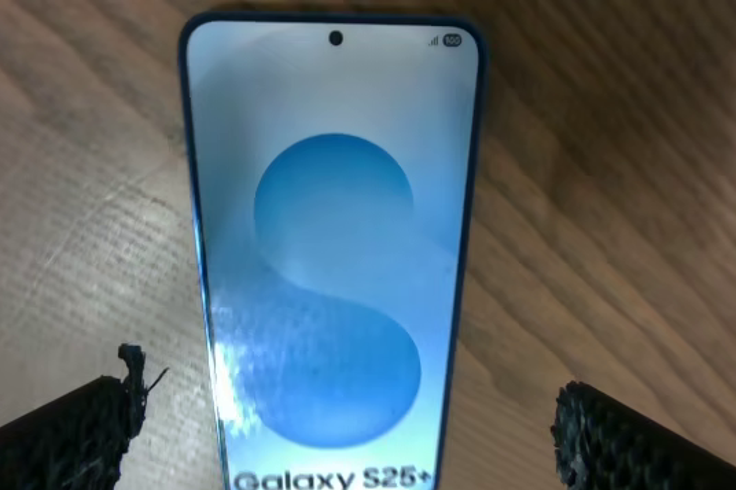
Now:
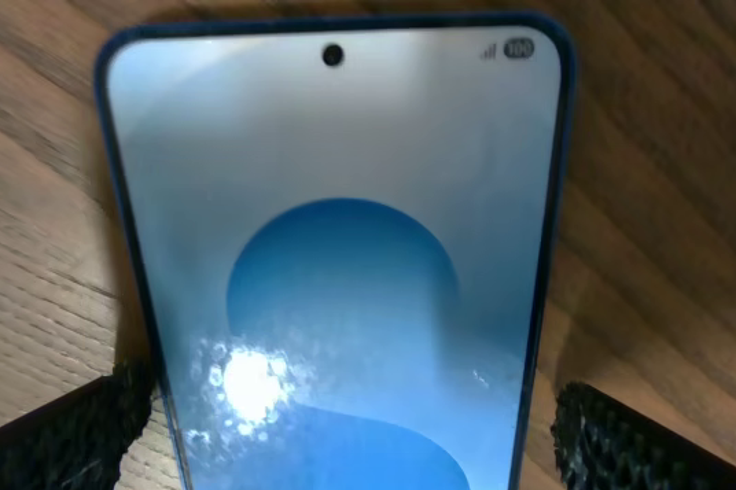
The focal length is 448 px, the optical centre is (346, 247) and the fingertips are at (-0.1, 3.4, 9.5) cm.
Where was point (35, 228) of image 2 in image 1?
[115, 151]
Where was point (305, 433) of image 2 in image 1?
[303, 311]
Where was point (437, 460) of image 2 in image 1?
[396, 336]
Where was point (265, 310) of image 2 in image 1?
[280, 213]
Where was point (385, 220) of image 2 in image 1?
[365, 150]
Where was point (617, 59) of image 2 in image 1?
[517, 53]
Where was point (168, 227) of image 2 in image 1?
[218, 149]
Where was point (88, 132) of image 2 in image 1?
[163, 84]
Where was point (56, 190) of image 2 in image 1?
[135, 123]
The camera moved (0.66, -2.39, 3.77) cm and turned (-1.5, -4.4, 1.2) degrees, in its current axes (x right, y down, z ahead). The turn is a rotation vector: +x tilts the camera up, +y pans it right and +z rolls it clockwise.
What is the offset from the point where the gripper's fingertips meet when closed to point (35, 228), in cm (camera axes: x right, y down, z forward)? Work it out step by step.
In image 1: (115, 151)
Lens distortion: small
Corrected for the turn = (115, 151) rotated by (1.5, 4.4, -1.2) degrees = (154, 147)
Disparity in x = 154 - 35 = 119 px
Pixels from centre = 154 - 346 = -192 px
Depth = (focal length · move right - pixels from centre · move ahead) / disparity = (448 · 0.66 - (-192) · 3.77) / 119 = (295.68 - (-723.84)) / 119 = 1019.52 / 119 = 8.6 cm
Right of the camera = (x - centre x) · depth / focal length = (35 - 346) · 8.6 / 448 = -6.0 cm
Down from the camera = (y - centre y) · depth / focal length = (228 - 247) · 8.6 / 448 = -0.4 cm
From the fingertips = (right, down, depth) - fingertips = (-6.0, -0.4, 8.6) - (-0.1, 3.4, 9.5) = (-5.9, -3.8, -0.9) cm
Is that point where the fingertips would close? no
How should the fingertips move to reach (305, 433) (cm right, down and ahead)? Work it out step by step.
In image 1: (303, 311)
Lens distortion: small
Corrected for the turn = (303, 311) rotated by (1.5, 4.4, -1.2) degrees = (339, 299)
Disparity in y = 299 - 433 = -134 px
Pixels from centre = 299 - 247 = 52 px
Depth = (focal length · move down - pixels from centre · move ahead) / disparity = (448 · (-2.39) - 52 · 3.77) / (-134) = (-1070.72 - 196.04) / (-134) = -1266.76 / (-134) = 9.5 cm
Right of the camera = (x - centre x) · depth / focal length = (305 - 346) · 9.5 / 448 = -0.9 cm
Down from the camera = (y - centre y) · depth / focal length = (433 - 247) · 9.5 / 448 = 3.9 cm
From the fingertips = (right, down, depth) - fingertips = (-0.9, 3.9, 9.5) - (-0.1, 3.4, 9.5) = (-0.8, 0.5, 0.0) cm
Is that point where the fingertips would close? yes
